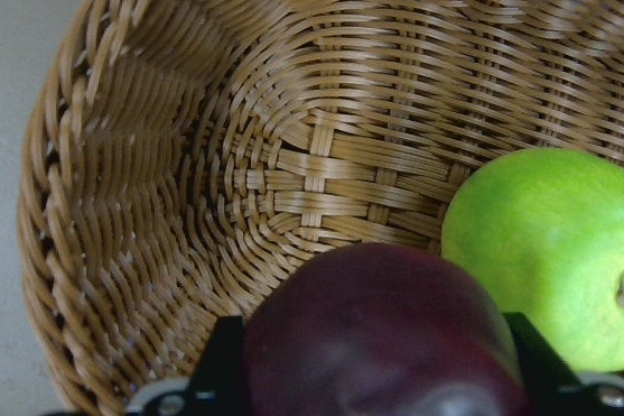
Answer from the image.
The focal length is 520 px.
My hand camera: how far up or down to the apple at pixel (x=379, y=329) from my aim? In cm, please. Up 1.9 centimeters.
